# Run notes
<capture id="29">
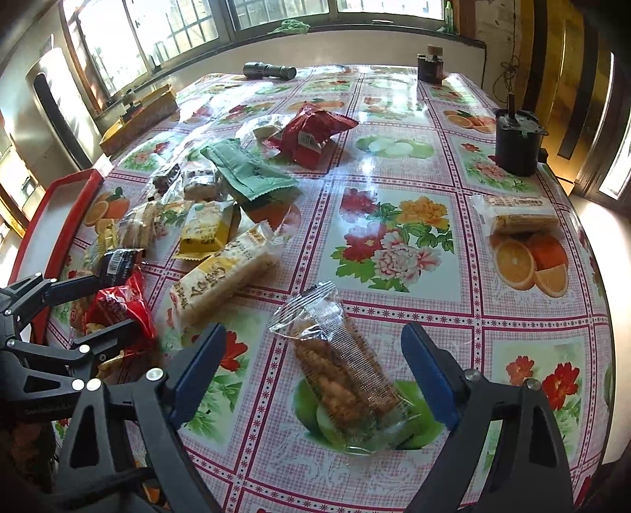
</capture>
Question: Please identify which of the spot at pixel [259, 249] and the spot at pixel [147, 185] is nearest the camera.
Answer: spot at pixel [259, 249]

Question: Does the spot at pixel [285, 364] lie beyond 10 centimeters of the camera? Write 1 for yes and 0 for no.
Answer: 1

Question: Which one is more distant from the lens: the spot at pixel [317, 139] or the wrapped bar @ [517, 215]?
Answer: spot at pixel [317, 139]

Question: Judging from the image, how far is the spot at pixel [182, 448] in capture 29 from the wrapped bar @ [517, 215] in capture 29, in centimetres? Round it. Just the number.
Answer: 24

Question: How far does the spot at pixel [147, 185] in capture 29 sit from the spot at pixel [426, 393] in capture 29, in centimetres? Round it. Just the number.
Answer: 37

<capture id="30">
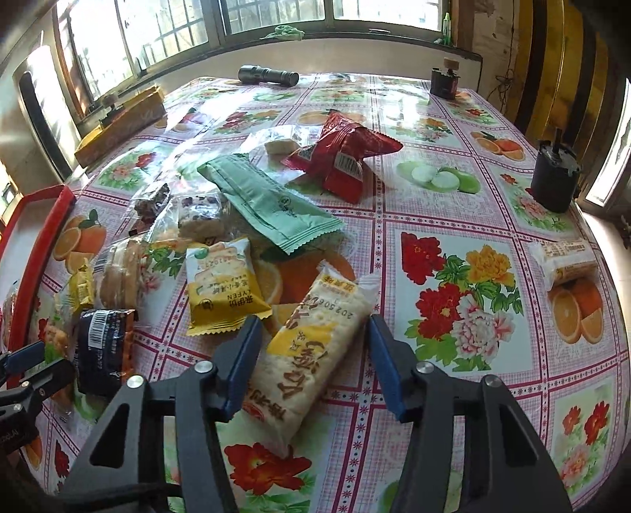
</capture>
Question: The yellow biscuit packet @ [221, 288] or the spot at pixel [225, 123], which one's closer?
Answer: yellow biscuit packet @ [221, 288]

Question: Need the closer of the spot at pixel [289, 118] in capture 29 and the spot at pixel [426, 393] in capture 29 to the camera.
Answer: spot at pixel [426, 393] in capture 29

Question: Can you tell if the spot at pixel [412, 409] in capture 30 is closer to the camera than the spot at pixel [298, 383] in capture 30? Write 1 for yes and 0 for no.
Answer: 1

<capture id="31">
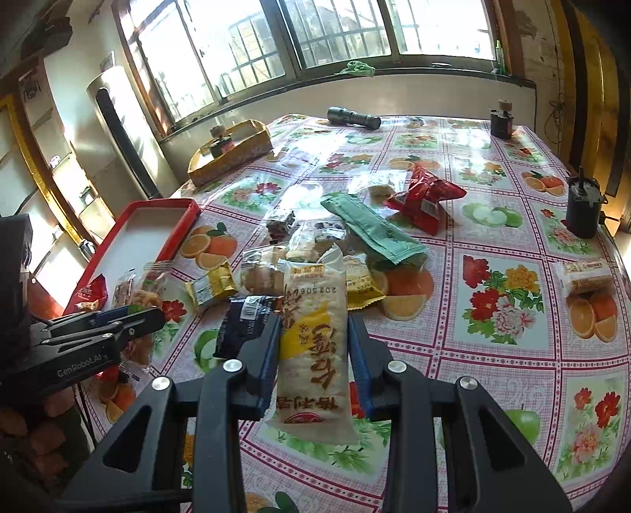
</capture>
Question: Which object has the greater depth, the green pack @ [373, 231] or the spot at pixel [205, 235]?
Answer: spot at pixel [205, 235]

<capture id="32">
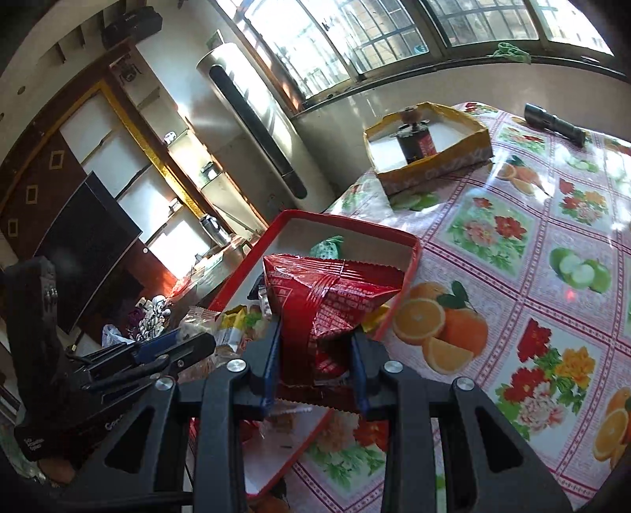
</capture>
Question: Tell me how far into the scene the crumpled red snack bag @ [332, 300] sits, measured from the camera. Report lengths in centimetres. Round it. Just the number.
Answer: 11

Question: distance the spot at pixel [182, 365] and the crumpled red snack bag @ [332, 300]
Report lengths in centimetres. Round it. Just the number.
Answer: 11

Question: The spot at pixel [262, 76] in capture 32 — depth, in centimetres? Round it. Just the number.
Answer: 152

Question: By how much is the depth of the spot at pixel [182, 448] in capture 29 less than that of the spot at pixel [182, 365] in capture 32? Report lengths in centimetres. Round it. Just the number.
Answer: 10

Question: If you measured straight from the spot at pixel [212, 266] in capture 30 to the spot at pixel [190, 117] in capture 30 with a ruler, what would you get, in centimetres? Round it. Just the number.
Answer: 32

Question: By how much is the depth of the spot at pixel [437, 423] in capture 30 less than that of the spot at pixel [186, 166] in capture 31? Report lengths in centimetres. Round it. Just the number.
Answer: 178

